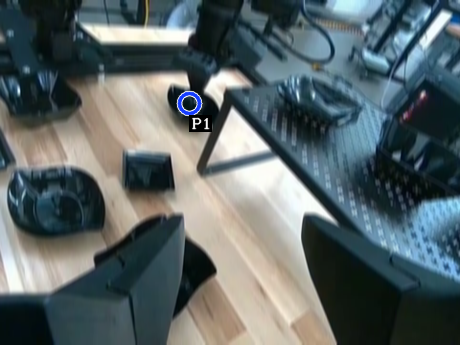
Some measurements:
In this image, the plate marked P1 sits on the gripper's left.
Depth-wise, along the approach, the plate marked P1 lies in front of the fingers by 42 centimetres.
